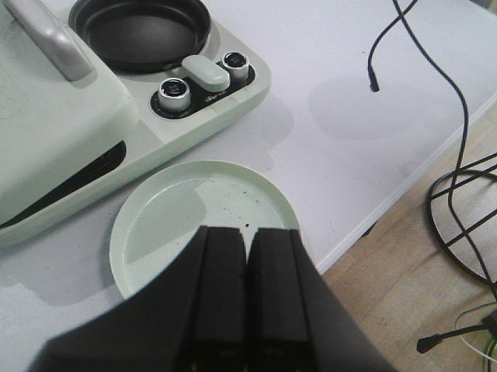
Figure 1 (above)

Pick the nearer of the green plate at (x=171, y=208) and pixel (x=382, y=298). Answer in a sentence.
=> From the camera's viewpoint, the closer of the green plate at (x=171, y=208) and pixel (x=382, y=298) is the green plate at (x=171, y=208).
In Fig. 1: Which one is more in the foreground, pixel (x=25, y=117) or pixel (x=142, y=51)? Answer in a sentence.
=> Of pixel (x=25, y=117) and pixel (x=142, y=51), the lower depth value goes to pixel (x=25, y=117).
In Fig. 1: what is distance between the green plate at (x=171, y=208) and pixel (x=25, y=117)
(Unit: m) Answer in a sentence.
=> In the real scene, the green plate at (x=171, y=208) and pixel (x=25, y=117) are separated by 0.159 metres, point to point.
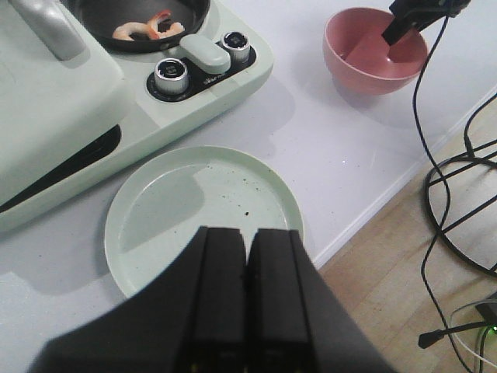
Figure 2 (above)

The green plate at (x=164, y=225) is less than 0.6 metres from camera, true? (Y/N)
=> Y
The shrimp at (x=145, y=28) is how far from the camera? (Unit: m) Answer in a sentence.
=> Along the camera's viewing axis, the shrimp at (x=145, y=28) is 0.437 metres out.
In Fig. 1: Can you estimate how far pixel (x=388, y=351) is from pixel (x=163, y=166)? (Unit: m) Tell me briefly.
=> The straight-line distance between pixel (x=163, y=166) and pixel (x=388, y=351) is 0.990 metres.
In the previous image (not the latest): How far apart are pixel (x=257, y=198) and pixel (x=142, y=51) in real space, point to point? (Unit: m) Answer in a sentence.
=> Taking depth into account, pixel (x=257, y=198) and pixel (x=142, y=51) are 0.228 metres apart.
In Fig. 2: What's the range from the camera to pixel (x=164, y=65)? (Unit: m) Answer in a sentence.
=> From where the picture was taken, pixel (x=164, y=65) is about 0.383 metres away.
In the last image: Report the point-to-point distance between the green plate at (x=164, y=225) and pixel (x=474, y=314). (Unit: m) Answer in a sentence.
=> Between the green plate at (x=164, y=225) and pixel (x=474, y=314), the distance is 1.193 metres.
